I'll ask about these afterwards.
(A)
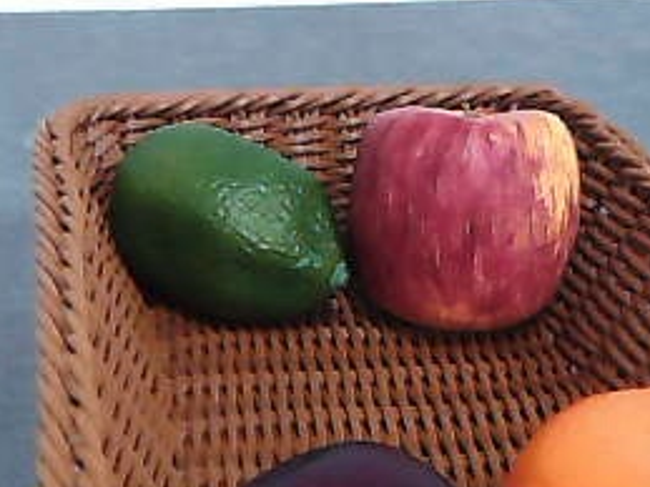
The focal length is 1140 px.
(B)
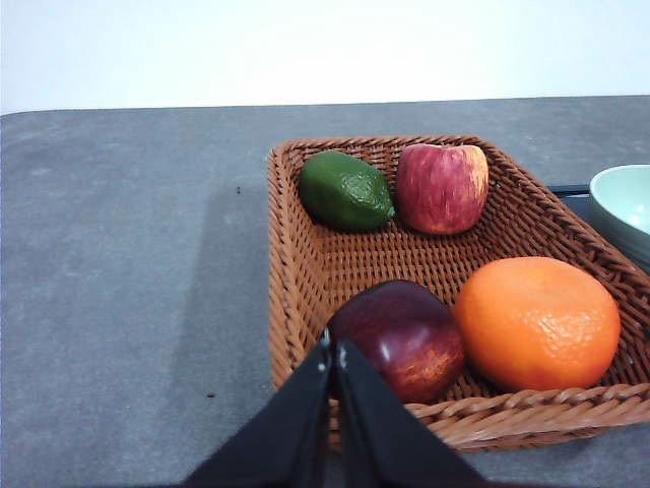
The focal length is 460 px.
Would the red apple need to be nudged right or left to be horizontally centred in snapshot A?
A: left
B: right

A

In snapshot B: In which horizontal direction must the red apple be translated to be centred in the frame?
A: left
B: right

A

